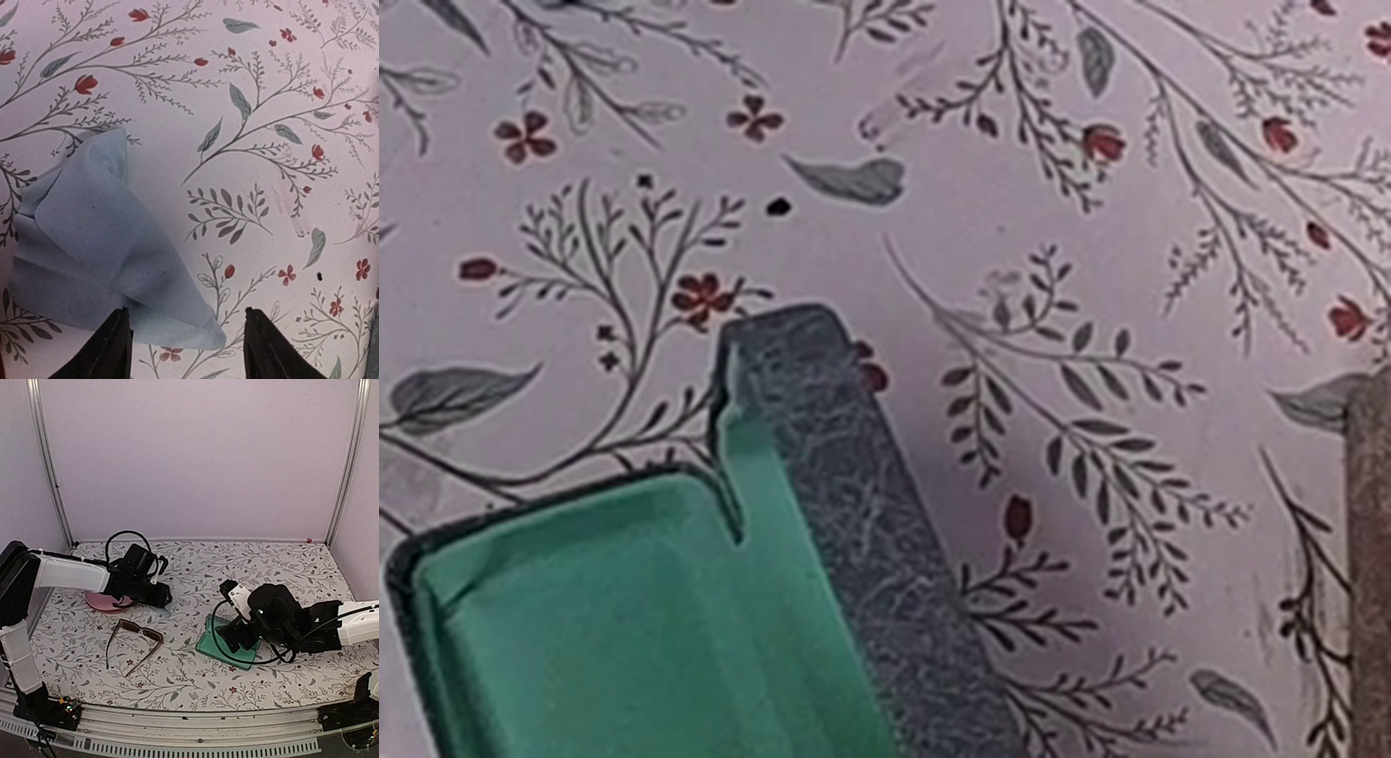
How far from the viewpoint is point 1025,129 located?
305mm

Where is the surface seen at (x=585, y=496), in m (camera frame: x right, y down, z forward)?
(-0.057, 0.023, 0.234)

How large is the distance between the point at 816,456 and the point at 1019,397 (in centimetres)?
11.2

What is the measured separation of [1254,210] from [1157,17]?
0.064 metres

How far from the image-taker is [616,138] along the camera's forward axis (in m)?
0.282

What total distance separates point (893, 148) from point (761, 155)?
0.106ft

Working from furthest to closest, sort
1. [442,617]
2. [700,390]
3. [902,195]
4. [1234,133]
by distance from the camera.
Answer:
[1234,133] > [902,195] > [700,390] > [442,617]

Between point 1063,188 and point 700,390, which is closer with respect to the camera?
point 700,390

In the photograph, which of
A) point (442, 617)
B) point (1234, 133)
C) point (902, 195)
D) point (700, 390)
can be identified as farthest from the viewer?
point (1234, 133)

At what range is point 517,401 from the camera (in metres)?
0.254

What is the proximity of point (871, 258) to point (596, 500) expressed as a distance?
0.087 meters

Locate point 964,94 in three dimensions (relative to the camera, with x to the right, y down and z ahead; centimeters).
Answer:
(2.0, -7.1, 30.6)

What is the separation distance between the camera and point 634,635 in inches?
9.34

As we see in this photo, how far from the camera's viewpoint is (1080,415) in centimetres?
27.8

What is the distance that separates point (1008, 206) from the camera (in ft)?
0.970

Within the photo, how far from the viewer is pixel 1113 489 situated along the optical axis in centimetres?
27.2

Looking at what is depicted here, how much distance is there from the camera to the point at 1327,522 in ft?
0.914

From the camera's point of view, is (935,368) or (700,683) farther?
(935,368)

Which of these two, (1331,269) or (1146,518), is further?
(1331,269)

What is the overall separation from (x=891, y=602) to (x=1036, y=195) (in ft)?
0.511

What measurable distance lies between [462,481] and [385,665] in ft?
0.135

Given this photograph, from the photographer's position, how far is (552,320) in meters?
0.262

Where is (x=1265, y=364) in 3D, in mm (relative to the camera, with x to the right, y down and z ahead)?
(91, -2, 292)
